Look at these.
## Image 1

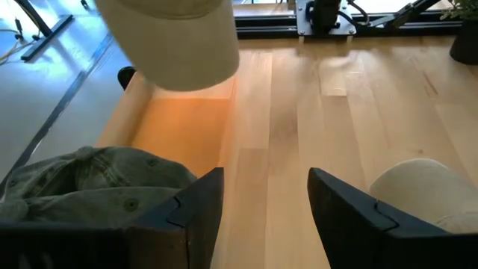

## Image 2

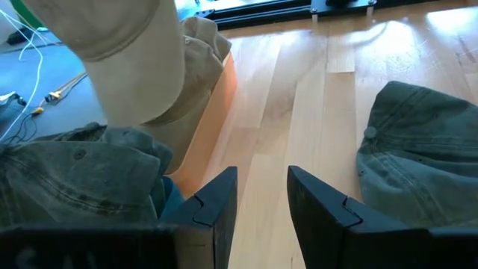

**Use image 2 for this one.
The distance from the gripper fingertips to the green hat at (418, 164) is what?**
21.7 centimeters.

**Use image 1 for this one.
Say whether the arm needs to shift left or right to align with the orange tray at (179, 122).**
Left.

